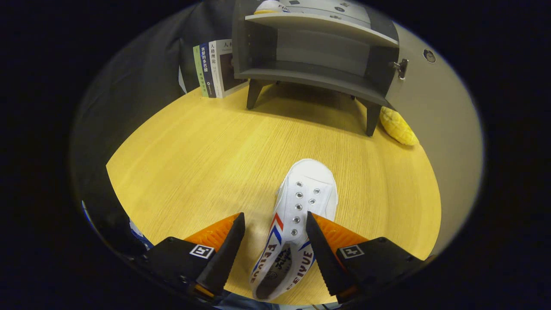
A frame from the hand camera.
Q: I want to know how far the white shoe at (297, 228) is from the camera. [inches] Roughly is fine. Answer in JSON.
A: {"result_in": 5}
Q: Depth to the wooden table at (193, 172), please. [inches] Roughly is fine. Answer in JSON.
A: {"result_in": 9}
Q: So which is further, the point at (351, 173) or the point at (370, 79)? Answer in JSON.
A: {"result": "point at (370, 79)"}
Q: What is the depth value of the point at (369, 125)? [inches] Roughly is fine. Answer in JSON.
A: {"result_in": 12}
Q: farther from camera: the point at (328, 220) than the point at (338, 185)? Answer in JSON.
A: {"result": false}
